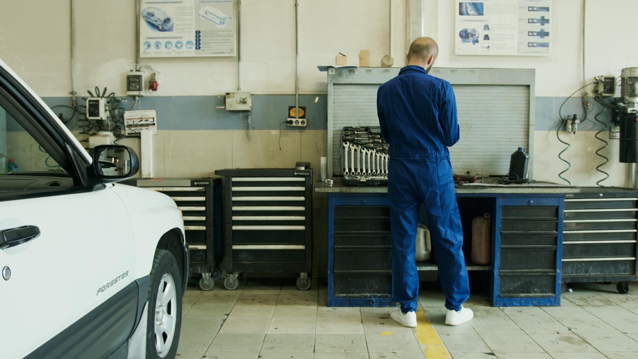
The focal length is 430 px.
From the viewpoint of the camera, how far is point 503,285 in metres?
2.84

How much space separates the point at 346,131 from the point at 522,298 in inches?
65.8

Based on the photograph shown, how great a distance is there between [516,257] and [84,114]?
3.49 metres

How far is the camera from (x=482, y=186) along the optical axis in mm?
2770

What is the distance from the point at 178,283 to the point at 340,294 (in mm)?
1187

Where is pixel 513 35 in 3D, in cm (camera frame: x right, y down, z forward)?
(158, -117, 350)

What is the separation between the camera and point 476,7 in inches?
138

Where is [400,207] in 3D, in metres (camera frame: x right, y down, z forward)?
(0.48, 0.17, 2.54)

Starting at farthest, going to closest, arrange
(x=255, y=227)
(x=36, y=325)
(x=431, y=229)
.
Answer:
(x=255, y=227)
(x=431, y=229)
(x=36, y=325)

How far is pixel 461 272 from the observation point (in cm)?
253

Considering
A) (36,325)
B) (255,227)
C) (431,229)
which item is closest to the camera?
(36,325)

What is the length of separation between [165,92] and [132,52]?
419 millimetres

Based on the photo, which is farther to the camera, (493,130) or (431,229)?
(493,130)

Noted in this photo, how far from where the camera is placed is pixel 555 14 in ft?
11.5

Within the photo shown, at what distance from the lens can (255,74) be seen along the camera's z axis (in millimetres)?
3525

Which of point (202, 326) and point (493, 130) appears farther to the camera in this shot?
point (493, 130)

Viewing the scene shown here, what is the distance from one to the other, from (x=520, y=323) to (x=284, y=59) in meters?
2.54

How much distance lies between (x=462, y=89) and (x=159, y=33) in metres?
2.47

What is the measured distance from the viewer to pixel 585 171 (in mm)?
3559

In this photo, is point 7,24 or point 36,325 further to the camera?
point 7,24

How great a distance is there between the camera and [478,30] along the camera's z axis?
11.5ft

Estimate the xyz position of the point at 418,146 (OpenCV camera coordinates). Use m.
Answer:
(0.57, -0.19, 2.45)

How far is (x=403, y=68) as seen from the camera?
2.58 meters
